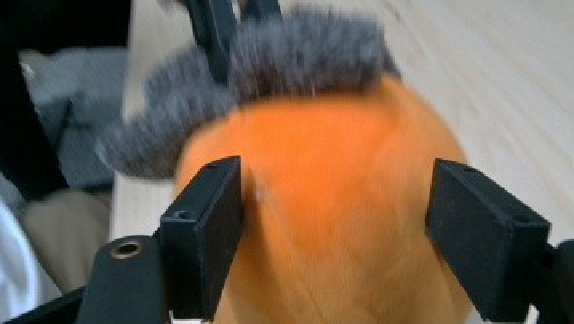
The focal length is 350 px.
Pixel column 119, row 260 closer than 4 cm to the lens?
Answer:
No
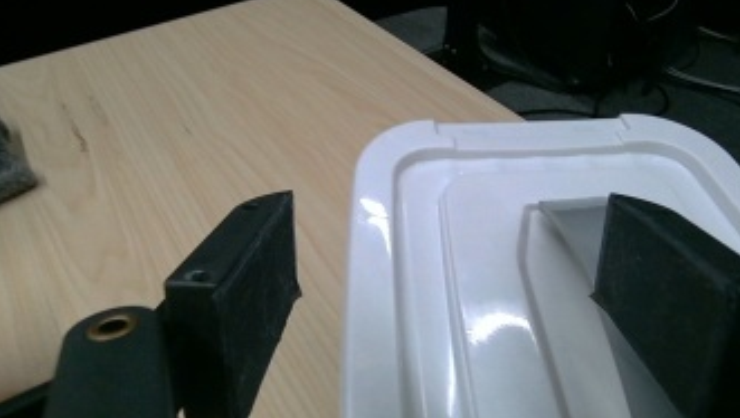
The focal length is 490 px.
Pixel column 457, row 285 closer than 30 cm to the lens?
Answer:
Yes
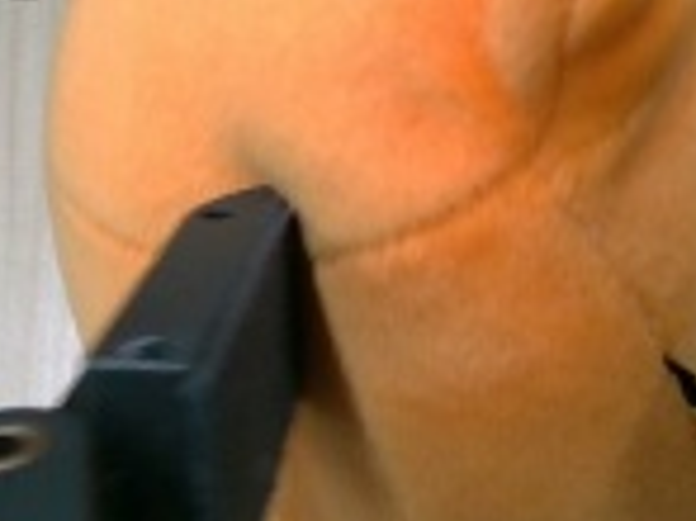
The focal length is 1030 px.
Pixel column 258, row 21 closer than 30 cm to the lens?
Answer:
Yes
